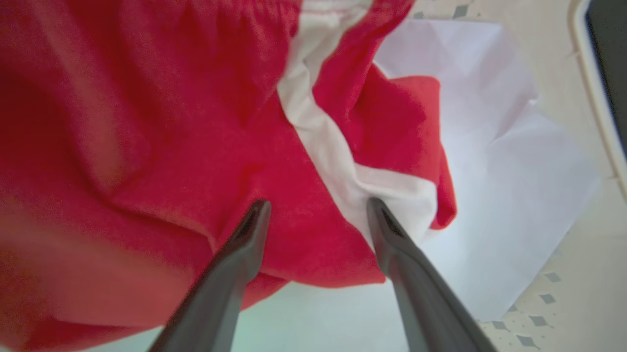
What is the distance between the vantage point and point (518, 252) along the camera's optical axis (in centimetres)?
26.7

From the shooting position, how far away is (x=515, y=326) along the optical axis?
0.890ft

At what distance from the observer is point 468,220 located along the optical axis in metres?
0.245

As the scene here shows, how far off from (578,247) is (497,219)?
158mm

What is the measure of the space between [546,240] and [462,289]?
0.452ft

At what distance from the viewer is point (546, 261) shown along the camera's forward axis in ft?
0.916

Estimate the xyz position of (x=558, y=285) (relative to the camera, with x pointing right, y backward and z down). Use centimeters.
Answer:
(31.2, -28.6, 12.8)

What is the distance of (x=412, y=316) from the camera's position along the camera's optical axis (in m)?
0.063

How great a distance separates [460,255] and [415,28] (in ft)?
0.730

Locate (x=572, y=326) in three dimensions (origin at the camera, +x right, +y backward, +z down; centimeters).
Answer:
(34.6, -29.4, 18.8)

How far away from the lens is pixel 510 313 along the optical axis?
26.8 cm

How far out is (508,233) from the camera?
0.857 ft

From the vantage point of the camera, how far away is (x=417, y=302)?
0.207 feet

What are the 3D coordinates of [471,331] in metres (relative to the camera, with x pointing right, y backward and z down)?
(0.036, -0.052, 0.033)

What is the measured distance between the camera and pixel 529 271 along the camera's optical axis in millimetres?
273

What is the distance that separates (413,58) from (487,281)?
25.5 cm
